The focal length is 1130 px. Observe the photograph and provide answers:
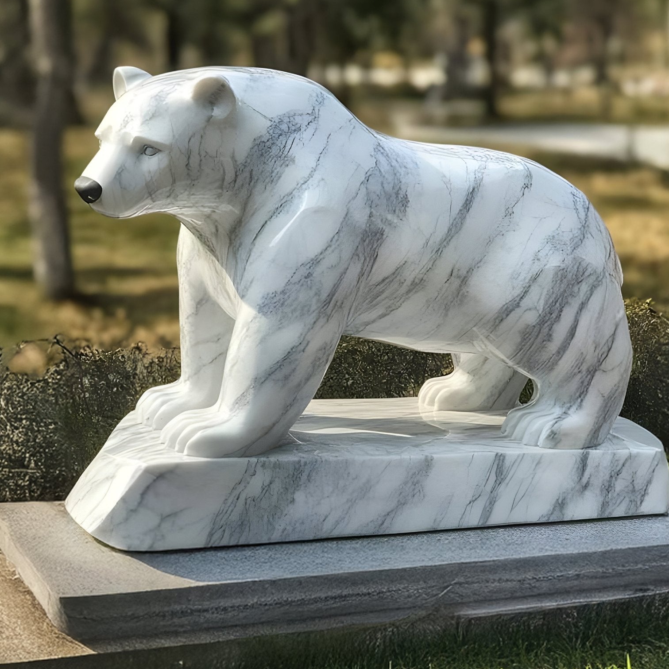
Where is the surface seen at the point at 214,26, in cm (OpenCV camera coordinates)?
(-89, -227, 826)

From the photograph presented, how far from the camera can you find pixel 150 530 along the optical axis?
324 cm

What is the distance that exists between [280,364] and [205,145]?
0.67 meters

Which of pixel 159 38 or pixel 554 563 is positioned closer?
pixel 554 563

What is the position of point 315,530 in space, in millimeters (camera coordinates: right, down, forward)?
(-58, 592, 3446)

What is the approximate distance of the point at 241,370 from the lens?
3.27 metres

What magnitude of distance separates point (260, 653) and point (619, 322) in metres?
1.65

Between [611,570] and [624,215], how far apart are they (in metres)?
5.49

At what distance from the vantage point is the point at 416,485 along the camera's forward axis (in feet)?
11.6

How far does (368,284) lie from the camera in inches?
137

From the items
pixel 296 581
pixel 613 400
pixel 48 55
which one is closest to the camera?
pixel 296 581

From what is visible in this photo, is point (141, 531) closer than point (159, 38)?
Yes

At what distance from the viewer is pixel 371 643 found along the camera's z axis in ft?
10.7

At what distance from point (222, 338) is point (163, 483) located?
0.64 m

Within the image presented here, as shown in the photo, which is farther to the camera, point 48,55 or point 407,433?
point 48,55

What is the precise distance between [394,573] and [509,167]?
1377 mm

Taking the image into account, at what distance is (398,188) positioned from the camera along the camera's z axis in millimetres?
3460

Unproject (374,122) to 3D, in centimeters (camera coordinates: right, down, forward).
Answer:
(30, -160, 846)

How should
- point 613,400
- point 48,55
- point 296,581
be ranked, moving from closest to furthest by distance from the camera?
point 296,581, point 613,400, point 48,55

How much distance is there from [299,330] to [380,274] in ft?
1.23

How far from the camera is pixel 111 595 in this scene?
9.67 feet

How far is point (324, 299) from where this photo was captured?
10.8 feet

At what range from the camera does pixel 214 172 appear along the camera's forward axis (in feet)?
10.8
